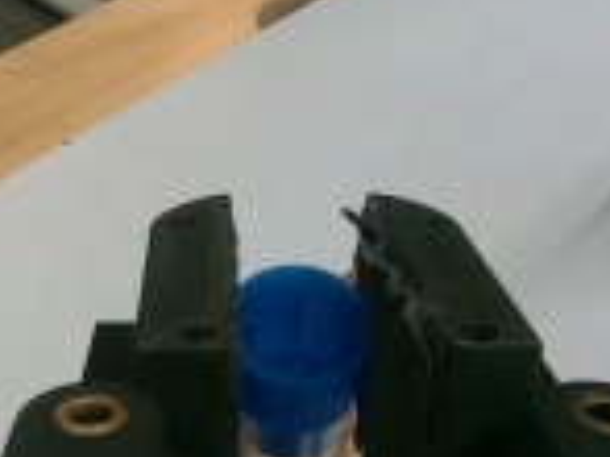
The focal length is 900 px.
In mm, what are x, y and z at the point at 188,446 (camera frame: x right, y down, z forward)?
(-10, 19, 76)

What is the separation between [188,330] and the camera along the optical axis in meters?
0.08

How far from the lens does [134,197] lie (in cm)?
29.8

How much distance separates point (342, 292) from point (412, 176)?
225mm

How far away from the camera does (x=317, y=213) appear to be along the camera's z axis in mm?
295

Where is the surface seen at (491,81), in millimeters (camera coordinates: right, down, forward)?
(70, -56, 354)

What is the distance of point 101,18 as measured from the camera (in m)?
0.42

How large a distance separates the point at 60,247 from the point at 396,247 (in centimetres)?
21.1

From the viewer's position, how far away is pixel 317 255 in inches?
11.06

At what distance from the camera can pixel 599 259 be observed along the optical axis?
0.28 m

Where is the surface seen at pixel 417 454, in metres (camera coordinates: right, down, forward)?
(0.009, 0.019, 0.077)

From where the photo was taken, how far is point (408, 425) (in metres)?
0.08

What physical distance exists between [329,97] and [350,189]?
0.05 m

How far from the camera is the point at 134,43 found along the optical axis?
1.333ft

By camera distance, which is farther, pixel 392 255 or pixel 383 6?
pixel 383 6

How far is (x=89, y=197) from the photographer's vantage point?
0.30 m

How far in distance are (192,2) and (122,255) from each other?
19.5 cm

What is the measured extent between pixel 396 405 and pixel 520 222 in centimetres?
22.1
